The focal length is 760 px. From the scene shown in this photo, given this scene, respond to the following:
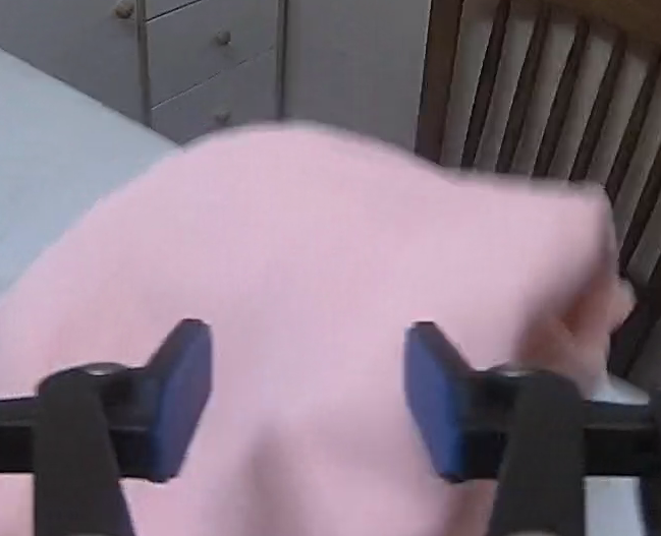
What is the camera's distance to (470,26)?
99.6cm

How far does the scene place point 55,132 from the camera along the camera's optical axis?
521 mm

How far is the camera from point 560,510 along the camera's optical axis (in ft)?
0.223

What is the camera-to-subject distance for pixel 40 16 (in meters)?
0.799

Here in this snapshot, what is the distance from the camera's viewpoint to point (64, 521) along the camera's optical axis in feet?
0.213

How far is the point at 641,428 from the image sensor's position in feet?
0.281

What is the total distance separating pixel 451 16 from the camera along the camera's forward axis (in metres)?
0.972

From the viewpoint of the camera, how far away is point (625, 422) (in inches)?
3.42

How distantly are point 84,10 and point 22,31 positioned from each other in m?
0.095

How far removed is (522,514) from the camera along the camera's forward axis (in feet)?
0.224

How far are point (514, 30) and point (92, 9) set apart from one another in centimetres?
55.5

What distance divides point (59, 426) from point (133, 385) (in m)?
0.016

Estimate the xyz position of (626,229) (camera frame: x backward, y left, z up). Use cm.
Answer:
(-96.4, -39.7, 4.5)

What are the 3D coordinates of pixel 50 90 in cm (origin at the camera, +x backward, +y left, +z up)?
(-56.6, 22.5, 13.8)

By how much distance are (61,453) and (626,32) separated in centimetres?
91.2

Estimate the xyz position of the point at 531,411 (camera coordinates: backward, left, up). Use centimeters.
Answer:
(-8.8, -2.4, -1.8)
